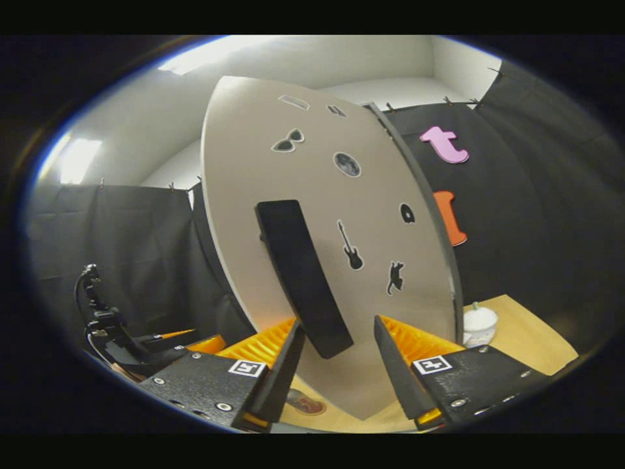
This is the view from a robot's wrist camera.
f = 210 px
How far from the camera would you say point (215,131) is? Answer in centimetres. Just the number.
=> 15.7
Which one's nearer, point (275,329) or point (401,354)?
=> point (401,354)
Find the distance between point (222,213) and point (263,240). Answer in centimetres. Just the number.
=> 3.9
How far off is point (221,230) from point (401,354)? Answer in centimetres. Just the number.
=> 14.3
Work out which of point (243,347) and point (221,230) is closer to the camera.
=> point (243,347)
